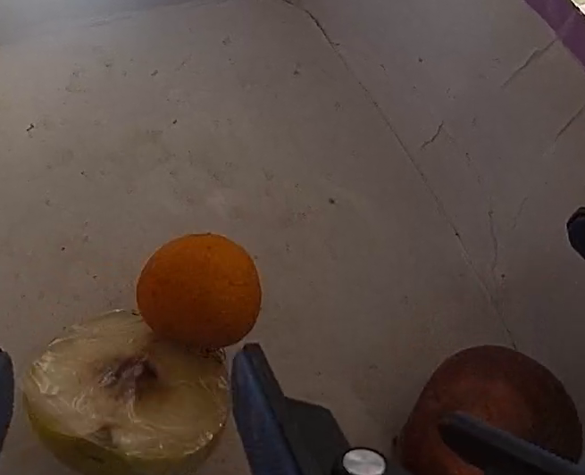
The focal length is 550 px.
How much depth separates the orange at <196, 290> from the point at <280, 114>? Answer in inches. Roughly is fine.
4
How far does the plastic-wrapped half fruit at <127, 416> lie from the point of view of this shot? Answer in inches. Roughly is fine.
6
Tell me which of the round brown fruit at <492, 407> and the point at <281, 162> sits nearer to the lens.
round brown fruit at <492, 407>
Compute the depth of the point at <430, 105> in camera coordinates. Answer in inches. Roughly is fine.
10
